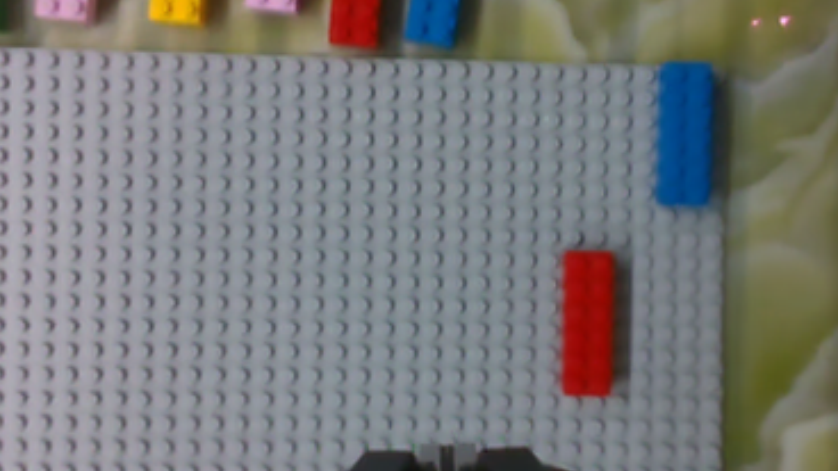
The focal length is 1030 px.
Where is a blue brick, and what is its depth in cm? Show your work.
Location: (686, 133)
Edges: (685, 62), (685, 205)
Apparent size = 205 − 62 = 143 px
Physical size ≈ 4.8 cm
Distance = focal length × physical size ÷ apparent size = 1030 × 4.8 ÷ 143 = 34.6 cm
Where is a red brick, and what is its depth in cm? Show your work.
Location: (588, 321)
Edges: (587, 394), (589, 251)
Apparent size = √((589 − 587)² + (394 − 251)²) = 143 px
Physical size ≈ 4.8 cm
Distance = focal length × physical size ÷ apparent size = 1030 × 4.8 ÷ 143 = 34.6 cm
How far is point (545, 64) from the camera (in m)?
0.348
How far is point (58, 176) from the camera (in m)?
0.340
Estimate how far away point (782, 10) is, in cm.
35.3
